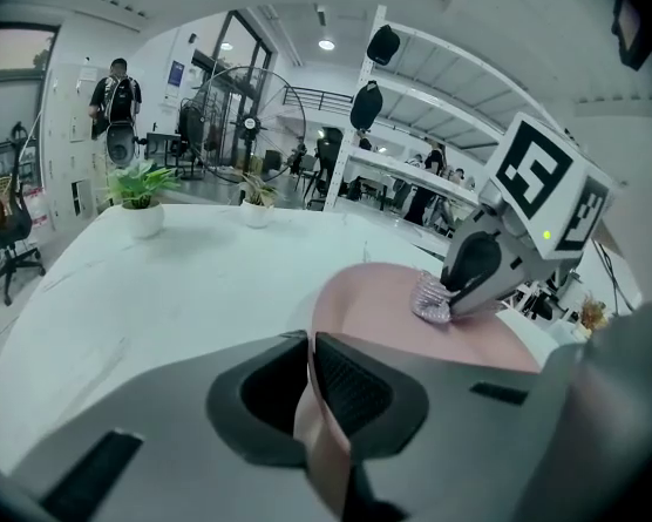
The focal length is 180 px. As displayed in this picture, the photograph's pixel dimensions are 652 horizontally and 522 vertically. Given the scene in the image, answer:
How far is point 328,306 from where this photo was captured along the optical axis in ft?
0.486

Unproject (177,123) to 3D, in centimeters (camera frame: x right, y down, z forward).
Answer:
(-274.3, -255.4, 206.0)

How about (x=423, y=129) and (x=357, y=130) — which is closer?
(x=357, y=130)

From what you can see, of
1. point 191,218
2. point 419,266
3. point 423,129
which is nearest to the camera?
point 191,218

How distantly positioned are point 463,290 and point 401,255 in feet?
0.736

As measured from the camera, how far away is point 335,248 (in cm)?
31.7

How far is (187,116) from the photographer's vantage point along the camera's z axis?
206.9 cm

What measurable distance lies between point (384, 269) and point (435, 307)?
0.076m

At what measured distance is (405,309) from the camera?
19.6 centimetres

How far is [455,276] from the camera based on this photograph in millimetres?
186

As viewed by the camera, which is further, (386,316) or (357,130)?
(357,130)

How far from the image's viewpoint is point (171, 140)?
2.058 m

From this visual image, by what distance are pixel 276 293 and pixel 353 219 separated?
43.1cm

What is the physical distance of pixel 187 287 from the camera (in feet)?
0.447

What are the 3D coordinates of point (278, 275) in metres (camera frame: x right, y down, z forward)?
(-0.055, 0.017, 0.201)

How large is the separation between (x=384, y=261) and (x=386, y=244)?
109 millimetres

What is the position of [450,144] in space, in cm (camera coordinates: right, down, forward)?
(110.2, -97.3, 117.7)

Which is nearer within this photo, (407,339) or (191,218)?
(407,339)

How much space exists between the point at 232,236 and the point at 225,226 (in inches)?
1.48

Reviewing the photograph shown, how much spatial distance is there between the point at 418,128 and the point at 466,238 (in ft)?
5.170

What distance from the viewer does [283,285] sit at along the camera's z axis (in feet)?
0.613

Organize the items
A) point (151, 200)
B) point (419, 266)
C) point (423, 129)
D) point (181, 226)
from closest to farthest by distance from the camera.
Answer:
1. point (151, 200)
2. point (181, 226)
3. point (419, 266)
4. point (423, 129)

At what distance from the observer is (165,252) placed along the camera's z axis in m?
0.161
